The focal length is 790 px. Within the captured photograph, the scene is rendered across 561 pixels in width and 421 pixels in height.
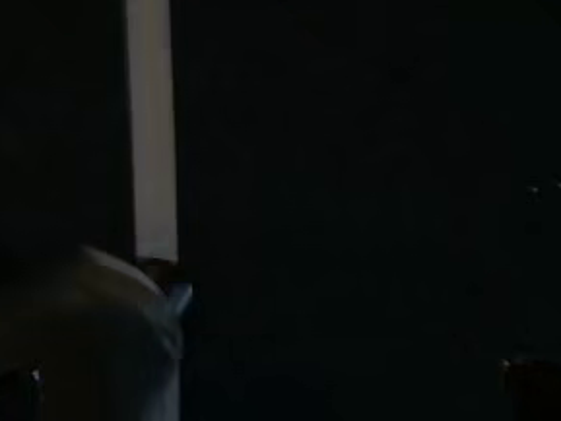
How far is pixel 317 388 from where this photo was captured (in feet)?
2.018

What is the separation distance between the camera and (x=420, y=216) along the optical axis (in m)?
0.618

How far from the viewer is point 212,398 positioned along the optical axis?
602 mm

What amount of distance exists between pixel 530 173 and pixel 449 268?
0.096 metres

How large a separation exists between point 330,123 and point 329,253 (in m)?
0.099

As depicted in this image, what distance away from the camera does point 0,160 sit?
57.2 cm

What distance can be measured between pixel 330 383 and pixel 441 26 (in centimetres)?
28.6

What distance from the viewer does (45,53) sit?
22.69 inches

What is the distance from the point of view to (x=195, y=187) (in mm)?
588

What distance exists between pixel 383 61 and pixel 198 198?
0.174 m

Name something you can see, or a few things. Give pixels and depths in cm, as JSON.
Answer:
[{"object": "white strip", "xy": [146, 94], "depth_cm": 58.2}]

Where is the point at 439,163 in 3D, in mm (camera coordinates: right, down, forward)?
(121, -35, 619)

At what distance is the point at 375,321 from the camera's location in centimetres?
61.8

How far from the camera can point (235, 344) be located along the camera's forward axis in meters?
0.602

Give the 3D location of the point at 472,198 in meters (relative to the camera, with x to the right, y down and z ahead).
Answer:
(0.147, -0.008, 0.623)
